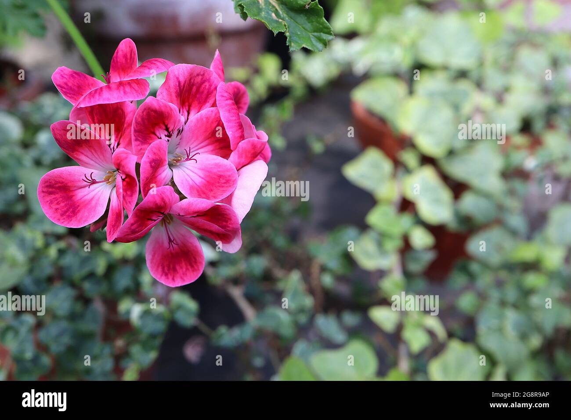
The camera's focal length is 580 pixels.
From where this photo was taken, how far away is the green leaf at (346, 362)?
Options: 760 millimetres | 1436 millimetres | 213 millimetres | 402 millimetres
402 millimetres
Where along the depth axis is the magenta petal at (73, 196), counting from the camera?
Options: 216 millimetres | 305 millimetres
216 millimetres
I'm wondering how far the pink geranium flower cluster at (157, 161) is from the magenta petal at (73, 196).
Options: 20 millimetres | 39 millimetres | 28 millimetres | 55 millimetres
39 millimetres
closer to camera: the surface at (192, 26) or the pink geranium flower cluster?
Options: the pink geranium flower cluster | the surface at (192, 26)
the pink geranium flower cluster
